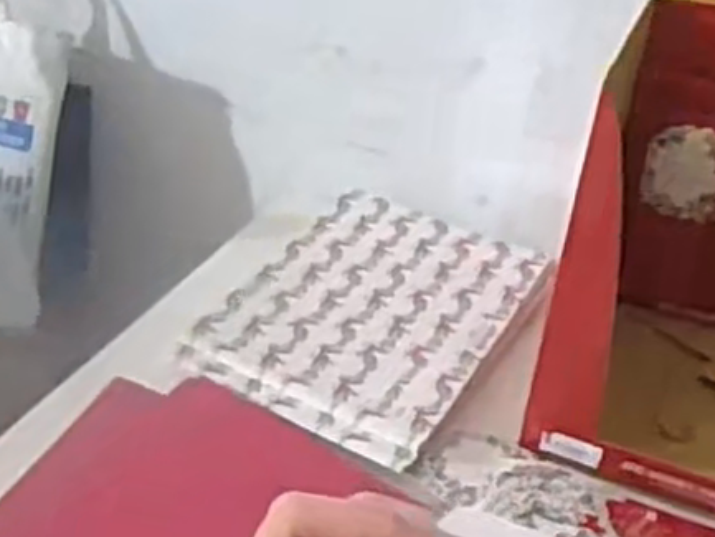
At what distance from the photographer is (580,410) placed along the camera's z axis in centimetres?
66.9

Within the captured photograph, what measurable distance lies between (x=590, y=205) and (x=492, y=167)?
0.290 m

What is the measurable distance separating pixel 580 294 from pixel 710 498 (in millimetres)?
145

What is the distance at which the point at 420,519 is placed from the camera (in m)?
0.293

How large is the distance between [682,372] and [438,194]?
259 millimetres

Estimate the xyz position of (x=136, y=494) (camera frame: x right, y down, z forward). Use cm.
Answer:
(-12.2, 12.5, 61.2)

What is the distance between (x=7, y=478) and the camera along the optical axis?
61.4 cm

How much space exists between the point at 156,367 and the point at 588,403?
0.269 m

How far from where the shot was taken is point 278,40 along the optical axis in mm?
967

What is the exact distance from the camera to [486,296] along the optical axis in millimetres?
825

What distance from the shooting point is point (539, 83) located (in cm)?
88.1

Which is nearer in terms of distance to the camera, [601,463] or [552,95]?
[601,463]

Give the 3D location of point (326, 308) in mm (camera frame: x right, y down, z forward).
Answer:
(-22, 27, 781)

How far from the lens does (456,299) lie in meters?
0.817

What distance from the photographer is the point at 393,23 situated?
92.3 cm

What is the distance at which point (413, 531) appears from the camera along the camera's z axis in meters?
0.290

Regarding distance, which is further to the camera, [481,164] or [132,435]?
[481,164]

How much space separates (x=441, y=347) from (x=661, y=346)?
16.1 centimetres

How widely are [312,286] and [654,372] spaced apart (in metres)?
0.244

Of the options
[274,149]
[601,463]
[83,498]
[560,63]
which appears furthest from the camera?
[274,149]

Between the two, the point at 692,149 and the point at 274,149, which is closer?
the point at 692,149

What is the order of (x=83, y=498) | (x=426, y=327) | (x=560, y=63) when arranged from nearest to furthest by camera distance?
(x=83, y=498), (x=426, y=327), (x=560, y=63)

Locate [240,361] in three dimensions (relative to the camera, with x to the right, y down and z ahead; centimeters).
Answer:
(-7.6, 5.9, 71.5)
